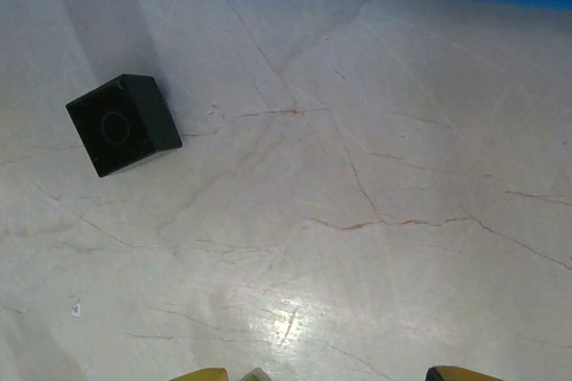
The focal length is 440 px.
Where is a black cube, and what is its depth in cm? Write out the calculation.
Location: (124, 124)
Endpoints: (83, 142), (166, 103)
Apparent span = √((166 − 83)² + (142 − 103)²) = 92 px
True span ≈ 3.6 cm
Depth = focal length × true span / apparent span = 440 × 3.6 / 92 = 17.2 cm
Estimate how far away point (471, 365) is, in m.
0.191
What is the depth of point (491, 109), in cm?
16.2
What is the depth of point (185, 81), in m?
0.185
